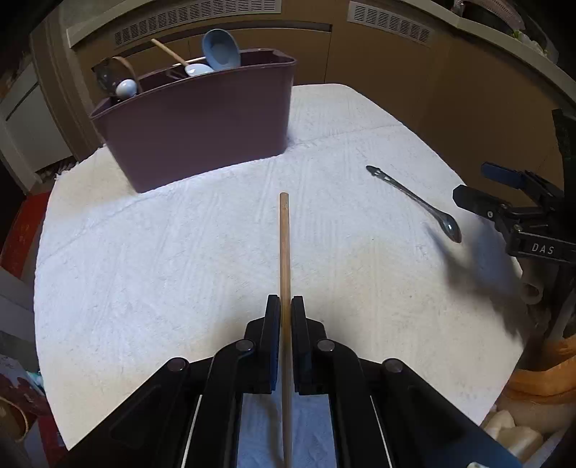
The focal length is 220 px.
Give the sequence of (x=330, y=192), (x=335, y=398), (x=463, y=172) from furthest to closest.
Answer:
(x=463, y=172) > (x=330, y=192) > (x=335, y=398)

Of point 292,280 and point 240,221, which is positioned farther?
point 240,221

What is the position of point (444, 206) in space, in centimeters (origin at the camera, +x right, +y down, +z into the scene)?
(18.7, -4.5, 21.2)

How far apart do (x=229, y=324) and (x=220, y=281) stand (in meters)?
0.033

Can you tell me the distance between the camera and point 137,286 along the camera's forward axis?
5.94 inches

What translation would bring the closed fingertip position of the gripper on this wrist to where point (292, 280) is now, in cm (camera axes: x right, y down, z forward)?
(0.4, -0.8, 3.2)

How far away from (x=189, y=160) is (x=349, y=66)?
665 millimetres

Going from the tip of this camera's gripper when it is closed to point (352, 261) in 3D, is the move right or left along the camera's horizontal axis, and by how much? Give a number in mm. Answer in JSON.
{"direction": "right", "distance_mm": 53}

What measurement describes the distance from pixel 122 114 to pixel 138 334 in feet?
0.576

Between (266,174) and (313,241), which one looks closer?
(313,241)

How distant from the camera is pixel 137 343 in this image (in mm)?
129

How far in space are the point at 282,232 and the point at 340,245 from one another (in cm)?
4.9

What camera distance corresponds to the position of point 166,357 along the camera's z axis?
0.127 m

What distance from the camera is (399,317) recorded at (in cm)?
15.1

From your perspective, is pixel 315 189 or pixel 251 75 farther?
pixel 315 189

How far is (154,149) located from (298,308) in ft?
0.602

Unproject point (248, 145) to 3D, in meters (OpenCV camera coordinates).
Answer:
(-0.039, -0.100, 0.205)

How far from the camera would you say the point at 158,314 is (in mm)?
142

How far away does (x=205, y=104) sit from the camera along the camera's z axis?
0.490 ft

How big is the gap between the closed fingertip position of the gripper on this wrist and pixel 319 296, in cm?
3.6

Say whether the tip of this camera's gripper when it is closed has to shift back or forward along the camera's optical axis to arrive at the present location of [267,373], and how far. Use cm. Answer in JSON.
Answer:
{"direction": "back", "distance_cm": 6.6}

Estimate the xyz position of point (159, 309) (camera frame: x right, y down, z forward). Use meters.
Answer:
(-0.097, 0.049, 0.144)

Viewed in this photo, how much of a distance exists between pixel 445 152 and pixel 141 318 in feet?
3.022

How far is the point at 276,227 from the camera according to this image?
18.4 cm

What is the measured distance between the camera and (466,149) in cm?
50.4

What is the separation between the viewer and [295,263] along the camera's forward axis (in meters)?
0.169

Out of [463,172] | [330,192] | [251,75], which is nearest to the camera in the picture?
[251,75]
